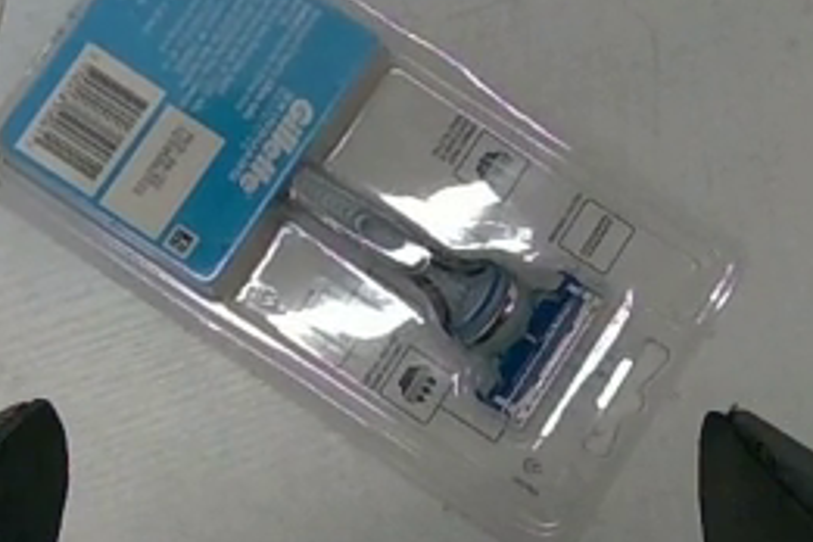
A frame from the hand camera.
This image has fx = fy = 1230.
> Report x, y, z in inches for the blue printed card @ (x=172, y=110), relative to the camera, with axes x right, y down, z forward.
(-2.6, -1.8, 12.5)
> Where would the barcode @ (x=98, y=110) be in the camera's coordinate system (x right, y down, z forward)? Give x, y, z in inches.
(-3.4, -1.8, 12.5)
